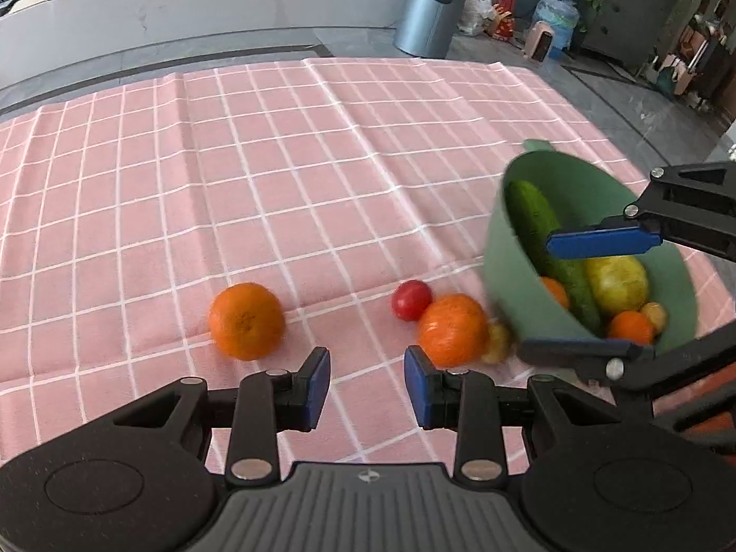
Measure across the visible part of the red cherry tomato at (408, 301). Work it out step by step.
True size: about 2.8 cm
Endpoints: (397, 316), (424, 282)
Size in the image = sqrt((424 - 397)^2 + (316 - 282)^2) = 43 px
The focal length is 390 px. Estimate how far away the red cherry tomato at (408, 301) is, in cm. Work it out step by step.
Distance from the camera = focal length * true size / size in the image = 390 * 2.8 / 43 = 25.4 cm
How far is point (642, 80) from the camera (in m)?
2.651
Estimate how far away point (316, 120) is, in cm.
37.8
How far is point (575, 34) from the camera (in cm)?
205.5
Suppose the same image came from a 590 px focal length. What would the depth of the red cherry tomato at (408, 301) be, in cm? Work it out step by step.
Distance from the camera = focal length * true size / size in the image = 590 * 2.8 / 43 = 38.4 cm
